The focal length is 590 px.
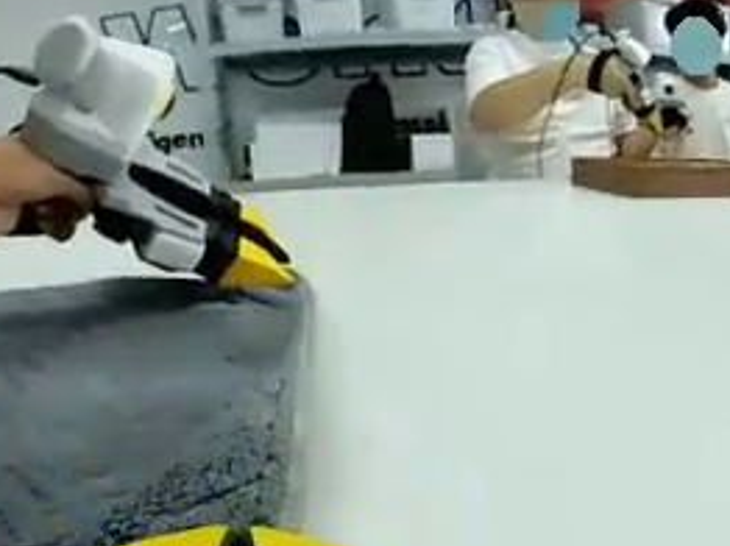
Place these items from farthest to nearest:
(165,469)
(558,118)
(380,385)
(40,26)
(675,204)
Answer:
(40,26) > (558,118) > (675,204) > (380,385) > (165,469)

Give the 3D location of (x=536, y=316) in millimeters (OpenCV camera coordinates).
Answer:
(96, 23, 315)

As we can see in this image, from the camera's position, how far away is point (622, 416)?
195mm

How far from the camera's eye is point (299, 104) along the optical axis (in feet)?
9.599

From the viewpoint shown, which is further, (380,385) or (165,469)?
(380,385)

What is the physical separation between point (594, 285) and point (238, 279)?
0.232 meters

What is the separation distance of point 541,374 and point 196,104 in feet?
9.496

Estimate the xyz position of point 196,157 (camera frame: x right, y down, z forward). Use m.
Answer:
(-0.853, -0.599, 2.884)

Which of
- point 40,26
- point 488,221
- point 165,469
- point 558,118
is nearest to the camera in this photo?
point 165,469

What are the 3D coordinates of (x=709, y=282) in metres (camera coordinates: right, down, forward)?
(0.244, 0.008, 0.360)

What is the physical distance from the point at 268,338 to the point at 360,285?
0.140m

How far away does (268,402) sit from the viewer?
0.203m

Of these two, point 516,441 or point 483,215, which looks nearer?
point 516,441

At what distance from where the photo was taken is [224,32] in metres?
2.368

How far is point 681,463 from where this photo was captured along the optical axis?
159mm

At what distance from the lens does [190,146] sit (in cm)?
287.1

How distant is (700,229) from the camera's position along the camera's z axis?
0.562 metres

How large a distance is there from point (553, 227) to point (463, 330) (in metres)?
0.358

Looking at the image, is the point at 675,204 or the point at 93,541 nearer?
the point at 93,541

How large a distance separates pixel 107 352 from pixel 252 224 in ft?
0.469

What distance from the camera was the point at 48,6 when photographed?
8.195ft

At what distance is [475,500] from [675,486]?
63mm

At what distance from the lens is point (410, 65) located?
2.958 m
